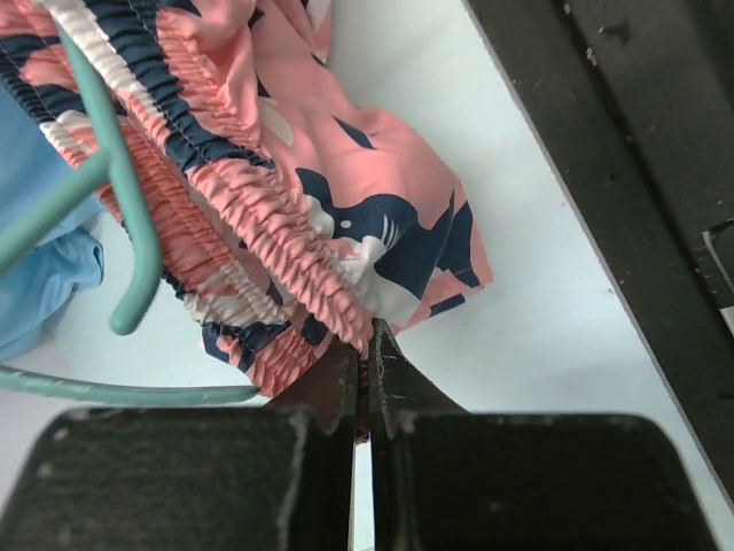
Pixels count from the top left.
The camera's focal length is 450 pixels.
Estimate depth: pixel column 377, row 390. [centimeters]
Close to 9.0cm.
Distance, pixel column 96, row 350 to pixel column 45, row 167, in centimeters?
About 25.0cm apart.
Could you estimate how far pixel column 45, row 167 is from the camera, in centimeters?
It's about 45.3cm away.
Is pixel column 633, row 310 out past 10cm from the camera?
Yes.
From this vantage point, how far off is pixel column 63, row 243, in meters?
I'd say 0.521m.
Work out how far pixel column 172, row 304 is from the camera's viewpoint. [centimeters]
Somewhere near 47.2cm.
